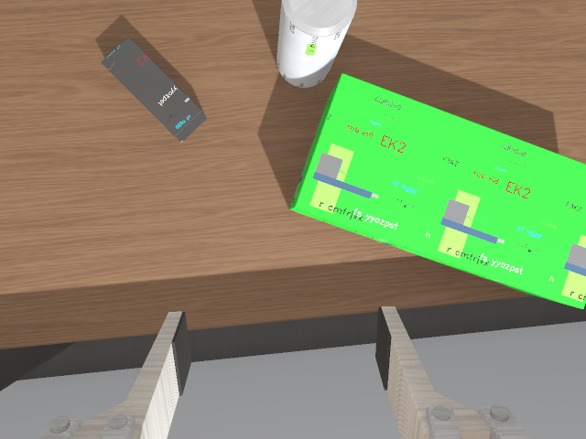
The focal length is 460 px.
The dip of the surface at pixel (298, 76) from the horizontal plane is 90°.
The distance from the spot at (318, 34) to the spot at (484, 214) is 196 millimetres.
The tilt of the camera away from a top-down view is 4°.
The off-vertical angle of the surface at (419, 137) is 90°.
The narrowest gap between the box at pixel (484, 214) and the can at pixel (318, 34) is 17 millimetres.
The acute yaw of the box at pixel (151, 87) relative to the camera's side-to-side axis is 45°.
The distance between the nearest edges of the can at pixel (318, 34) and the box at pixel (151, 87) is 83 millimetres.
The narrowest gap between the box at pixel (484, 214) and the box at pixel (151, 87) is 104 millimetres.
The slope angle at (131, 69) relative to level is 0°.
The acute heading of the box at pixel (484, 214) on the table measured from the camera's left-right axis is 19°.
